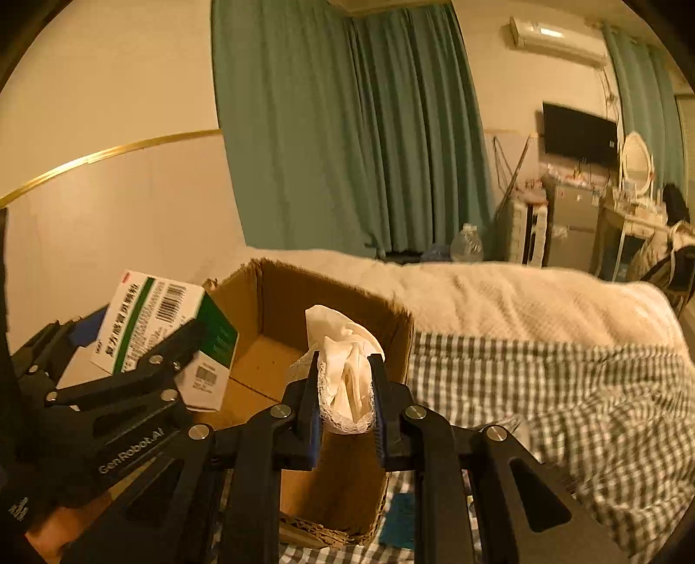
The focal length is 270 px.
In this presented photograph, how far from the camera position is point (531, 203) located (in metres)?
1.43

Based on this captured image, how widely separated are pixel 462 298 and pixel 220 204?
0.82 m

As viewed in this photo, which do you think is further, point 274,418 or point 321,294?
point 321,294

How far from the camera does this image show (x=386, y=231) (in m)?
2.39

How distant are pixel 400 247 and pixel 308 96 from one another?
1.61 metres

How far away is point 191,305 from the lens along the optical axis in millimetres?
146

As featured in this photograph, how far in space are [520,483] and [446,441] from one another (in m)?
0.03

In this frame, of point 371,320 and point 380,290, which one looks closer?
point 371,320

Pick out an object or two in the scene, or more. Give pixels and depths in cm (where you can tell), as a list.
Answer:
- checked blanket (565,391): 28.9 cm
- open cardboard box (278,343): 41.7 cm
- bunched white lace cloth (345,369)
- bed (500,295): 46.2 cm

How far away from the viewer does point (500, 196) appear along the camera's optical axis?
72.57 inches

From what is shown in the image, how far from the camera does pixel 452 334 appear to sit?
427mm

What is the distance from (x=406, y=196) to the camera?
2.26m

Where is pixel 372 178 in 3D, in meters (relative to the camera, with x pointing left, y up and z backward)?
(-0.210, 0.972, -2.176)

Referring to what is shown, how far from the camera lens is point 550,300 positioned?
1.301 ft

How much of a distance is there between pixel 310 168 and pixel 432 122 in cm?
123.3

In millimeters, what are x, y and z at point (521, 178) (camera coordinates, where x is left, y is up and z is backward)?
(-1389, 900, -1682)

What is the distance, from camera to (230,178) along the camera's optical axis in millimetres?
871
